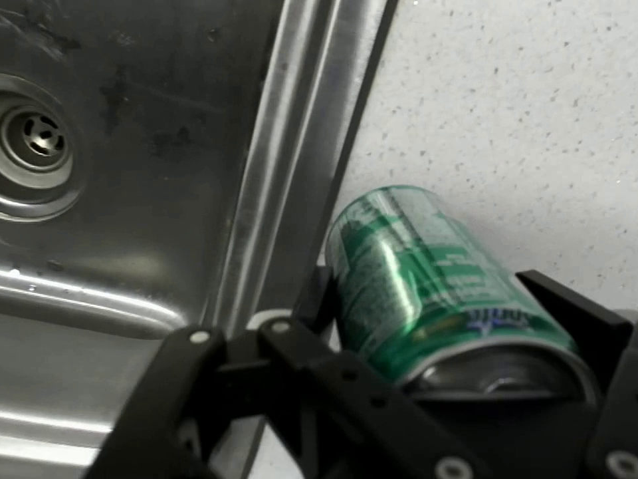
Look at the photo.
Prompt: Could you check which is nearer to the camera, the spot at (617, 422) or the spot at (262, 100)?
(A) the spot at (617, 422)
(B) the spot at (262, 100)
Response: A

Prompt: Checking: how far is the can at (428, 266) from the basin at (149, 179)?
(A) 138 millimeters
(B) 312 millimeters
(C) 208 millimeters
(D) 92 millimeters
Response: B

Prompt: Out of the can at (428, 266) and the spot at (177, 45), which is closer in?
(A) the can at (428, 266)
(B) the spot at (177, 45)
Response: A

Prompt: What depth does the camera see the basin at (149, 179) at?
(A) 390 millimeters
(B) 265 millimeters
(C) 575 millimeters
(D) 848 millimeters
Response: A

